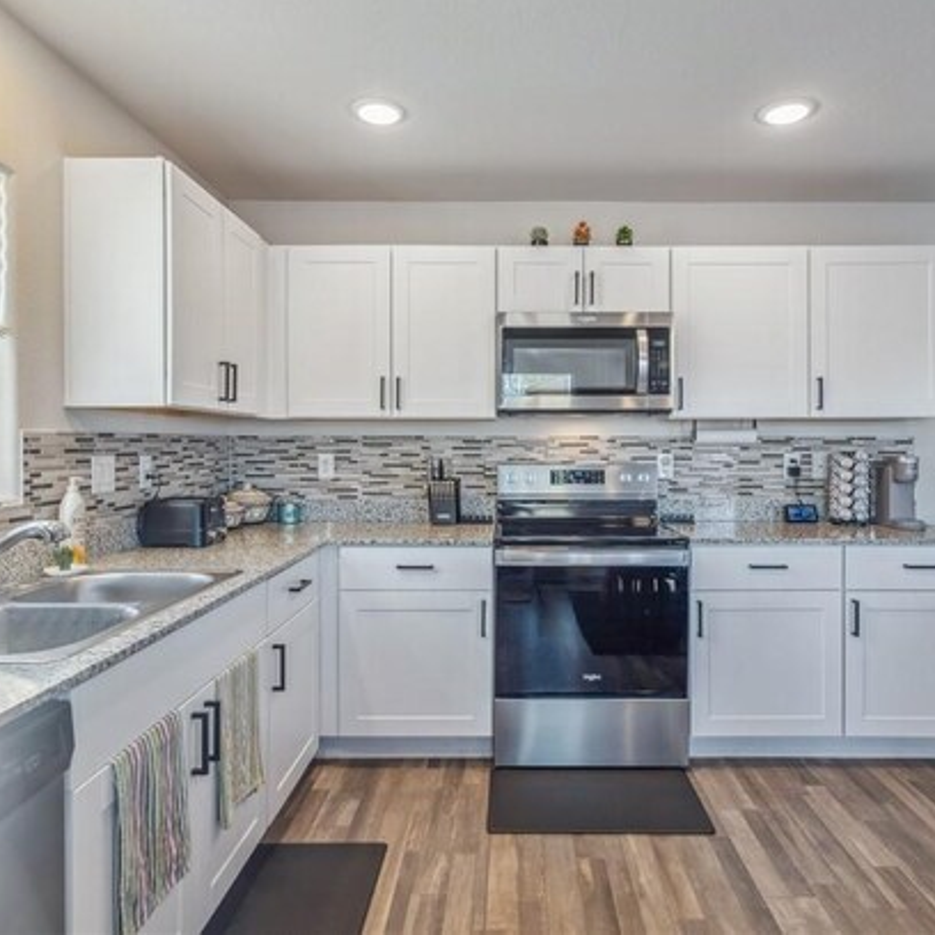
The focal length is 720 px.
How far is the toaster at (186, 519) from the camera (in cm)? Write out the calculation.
Endpoints: (136, 522), (225, 522)
Actual size ≈ 30.5 cm
Size in pixels = 225 - 136 = 89 px
Distance from the camera = focal length * actual size / size in pixels = 720 * 30.5 / 89 = 246.7 cm
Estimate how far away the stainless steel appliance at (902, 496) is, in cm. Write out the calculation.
Endpoints: (894, 453), (900, 529)
Actual size ≈ 32.4 cm
Size in pixels = sqrt((900 - 894)^2 + (529 - 453)^2) = 76 px
Distance from the camera = focal length * actual size / size in pixels = 720 * 32.4 / 76 = 306.9 cm
